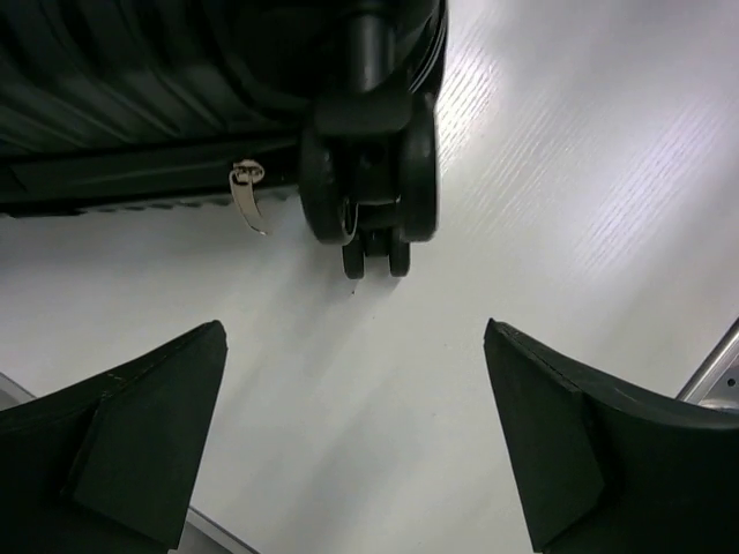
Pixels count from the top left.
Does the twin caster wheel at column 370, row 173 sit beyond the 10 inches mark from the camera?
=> no
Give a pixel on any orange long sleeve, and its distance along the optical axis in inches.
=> I don't see the orange long sleeve anywhere in the frame.
